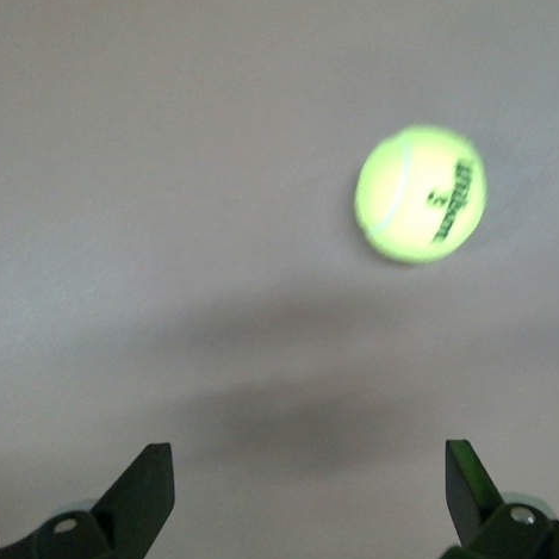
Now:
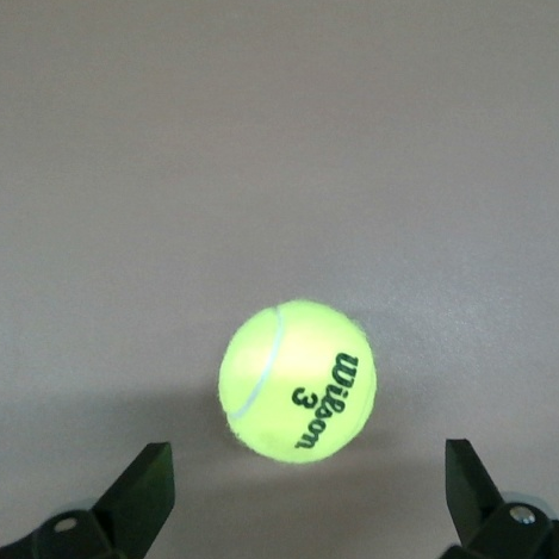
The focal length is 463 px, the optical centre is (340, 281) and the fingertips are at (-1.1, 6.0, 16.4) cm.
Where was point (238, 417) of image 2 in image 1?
[382, 228]
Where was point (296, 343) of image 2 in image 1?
[421, 160]
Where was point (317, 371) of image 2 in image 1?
[442, 179]
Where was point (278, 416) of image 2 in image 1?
[415, 220]
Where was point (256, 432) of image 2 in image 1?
[398, 237]
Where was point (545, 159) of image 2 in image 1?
out of view
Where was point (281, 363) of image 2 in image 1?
[412, 176]
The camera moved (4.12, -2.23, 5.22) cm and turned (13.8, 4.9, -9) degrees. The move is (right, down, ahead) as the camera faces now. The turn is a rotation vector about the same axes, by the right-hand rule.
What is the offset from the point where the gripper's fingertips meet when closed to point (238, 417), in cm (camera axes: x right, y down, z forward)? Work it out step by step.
Match in image 1: (382, 228)
Lens distortion: small
With the camera's turn undone = (382, 228) rotated by (-13.8, -4.9, 9) degrees = (341, 344)
Disparity in x = 341 − 238 = 103 px
Pixels from centre = 341 − 340 = 1 px
Depth = (focal length × move right − pixels from centre × move ahead) ÷ disparity = (463 × 4.12 − 1 × 5.22) ÷ 103 = (1907.56 − 5.22) ÷ 103 = 1902.34 ÷ 103 = 18.5 cm
Right of the camera = (x − centre x) × depth ÷ focal length = (238 − 340) × 18.5 ÷ 463 = -4.1 cm
Down from the camera = (y − centre y) × depth ÷ focal length = (417 − 281) × 18.5 ÷ 463 = 5.4 cm
Offset = (right, down, depth) − fingertips = (-4.1, 5.4, 18.5) − (-1.1, 6.0, 16.4) = (-3.0, -0.6, 2.1) cm
Between the fingers? no
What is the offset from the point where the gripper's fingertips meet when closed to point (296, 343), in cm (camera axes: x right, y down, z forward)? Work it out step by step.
Match in image 1: (421, 160)
Lens distortion: small
With the camera's turn undone = (421, 160) rotated by (-13.8, -4.9, 9) degrees = (387, 285)
Disparity in x = 387 − 296 = 91 px
Pixels from centre = 387 − 340 = 47 px
Depth = (focal length × move right − pixels from centre × move ahead) ÷ disparity = (463 × 4.12 − 47 × 5.22) ÷ 91 = (1907.56 − 245.34) ÷ 91 = 1662.22 ÷ 91 = 18.3 cm
Right of the camera = (x − centre x) × depth ÷ focal length = (296 − 340) × 18.3 ÷ 463 = -1.7 cm
Down from the camera = (y − centre y) × depth ÷ focal length = (343 − 281) × 18.3 ÷ 463 = 2.5 cm
Offset = (right, down, depth) − fingertips = (-1.7, 2.5, 18.3) − (-1.1, 6.0, 16.4) = (-0.6, -3.5, 1.9) cm
Between the fingers? no
